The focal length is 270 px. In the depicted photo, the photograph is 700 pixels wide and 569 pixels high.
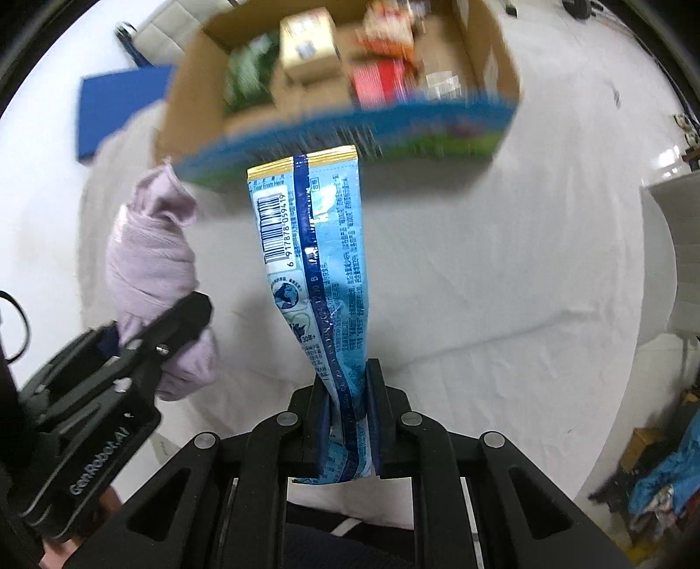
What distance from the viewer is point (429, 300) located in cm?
25.1

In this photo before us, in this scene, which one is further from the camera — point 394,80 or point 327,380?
point 394,80

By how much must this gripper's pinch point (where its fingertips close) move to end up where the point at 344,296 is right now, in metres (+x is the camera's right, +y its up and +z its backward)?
(-0.003, 0.036, 0.045)

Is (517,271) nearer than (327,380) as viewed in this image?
No

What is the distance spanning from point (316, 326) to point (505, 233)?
8.71 inches

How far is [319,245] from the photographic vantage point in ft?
0.256

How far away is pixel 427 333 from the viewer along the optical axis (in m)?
0.254

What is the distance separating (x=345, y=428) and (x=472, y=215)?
21.9 cm

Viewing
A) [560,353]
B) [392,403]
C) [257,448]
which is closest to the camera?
[257,448]

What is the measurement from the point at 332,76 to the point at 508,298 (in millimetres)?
312

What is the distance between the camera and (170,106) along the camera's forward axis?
0.204 metres

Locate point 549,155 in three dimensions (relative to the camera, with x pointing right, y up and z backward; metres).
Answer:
(0.208, 0.146, -0.194)

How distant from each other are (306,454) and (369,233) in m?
0.227

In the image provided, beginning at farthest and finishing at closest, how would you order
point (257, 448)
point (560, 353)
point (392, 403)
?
point (560, 353) > point (392, 403) > point (257, 448)

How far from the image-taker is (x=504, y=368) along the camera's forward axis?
8.95 inches

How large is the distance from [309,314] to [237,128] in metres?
0.347

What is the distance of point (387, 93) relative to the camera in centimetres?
21.2

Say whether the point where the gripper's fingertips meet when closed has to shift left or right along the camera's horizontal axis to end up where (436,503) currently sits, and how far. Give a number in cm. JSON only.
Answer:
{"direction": "right", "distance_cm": 1.8}

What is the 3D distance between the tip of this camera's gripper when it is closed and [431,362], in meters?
0.149

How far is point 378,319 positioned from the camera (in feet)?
0.877

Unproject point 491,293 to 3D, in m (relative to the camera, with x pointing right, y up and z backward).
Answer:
(0.135, 0.002, -0.232)

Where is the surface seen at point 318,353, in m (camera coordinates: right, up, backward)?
(-0.011, -0.020, -0.090)

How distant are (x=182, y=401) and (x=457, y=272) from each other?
0.443 meters

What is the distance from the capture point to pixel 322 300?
8.4 cm

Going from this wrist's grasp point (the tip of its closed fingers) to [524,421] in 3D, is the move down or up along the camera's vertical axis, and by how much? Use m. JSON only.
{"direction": "down", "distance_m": 0.095}

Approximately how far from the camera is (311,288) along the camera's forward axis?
8.2 cm

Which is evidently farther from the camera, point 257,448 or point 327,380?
point 327,380
